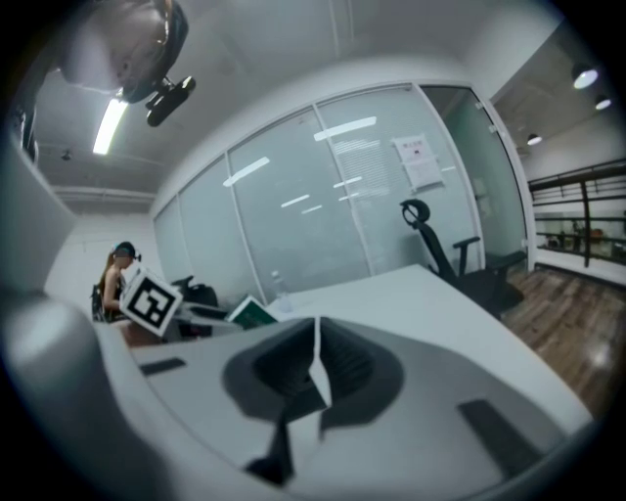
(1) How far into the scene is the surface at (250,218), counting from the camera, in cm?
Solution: 139.1
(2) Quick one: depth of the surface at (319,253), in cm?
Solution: 126.9
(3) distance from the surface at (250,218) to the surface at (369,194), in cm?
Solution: 113.0
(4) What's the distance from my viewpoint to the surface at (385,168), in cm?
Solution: 106.9
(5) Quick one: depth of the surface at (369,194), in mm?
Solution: 1125
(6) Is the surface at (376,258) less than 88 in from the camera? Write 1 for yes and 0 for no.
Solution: 1
